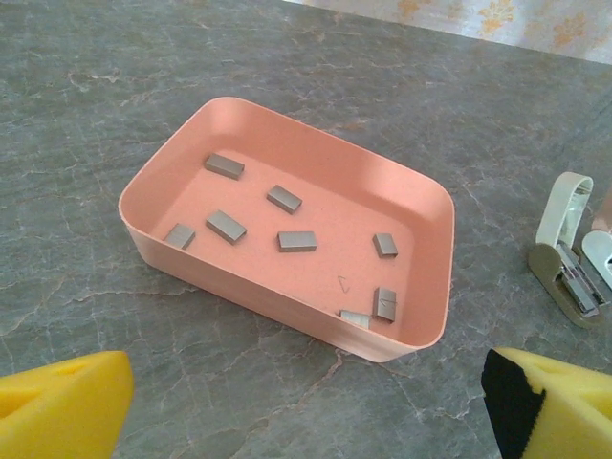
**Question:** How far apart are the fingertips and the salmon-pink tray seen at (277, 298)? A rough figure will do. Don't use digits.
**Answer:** ninety-four millimetres

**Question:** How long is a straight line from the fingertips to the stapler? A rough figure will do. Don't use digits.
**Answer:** two hundred sixty-nine millimetres

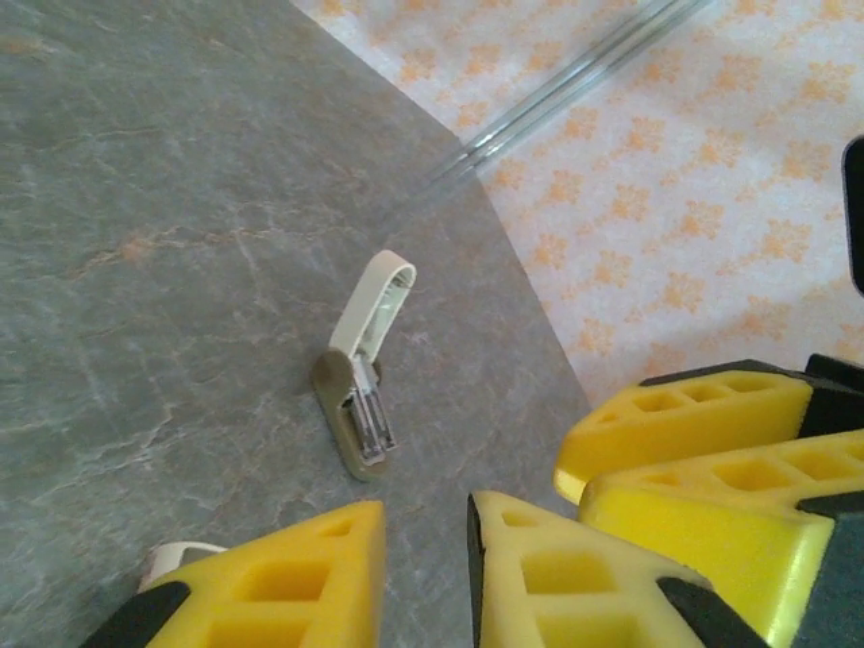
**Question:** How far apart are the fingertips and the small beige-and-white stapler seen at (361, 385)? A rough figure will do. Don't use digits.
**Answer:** one hundred seventy-seven millimetres

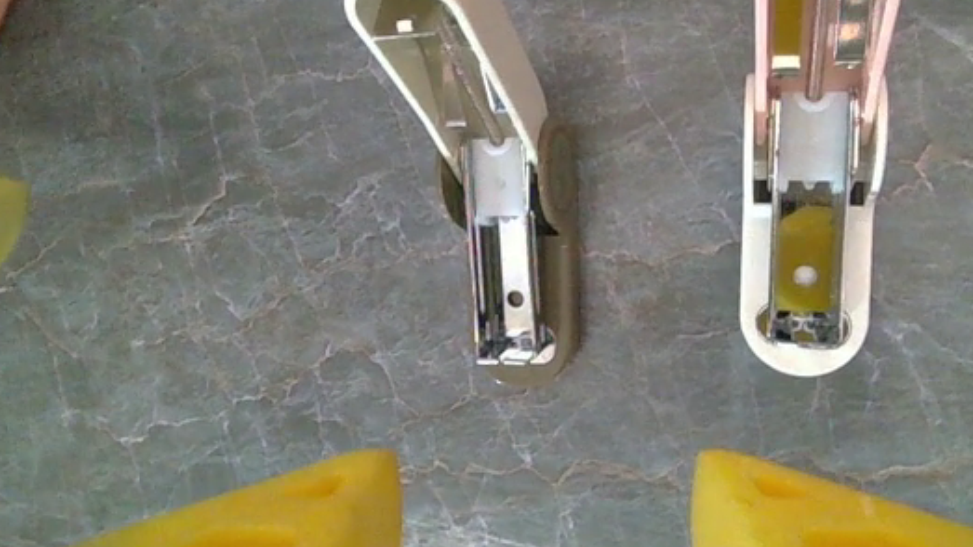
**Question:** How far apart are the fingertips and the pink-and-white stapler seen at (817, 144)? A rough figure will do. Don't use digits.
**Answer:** ninety-one millimetres

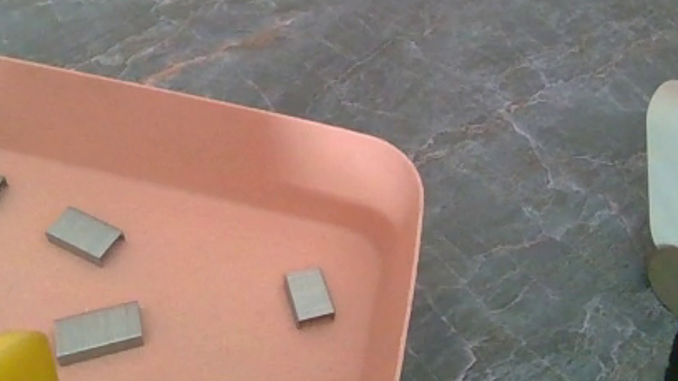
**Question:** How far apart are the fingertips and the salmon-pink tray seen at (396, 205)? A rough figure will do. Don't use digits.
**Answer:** one hundred twenty-one millimetres

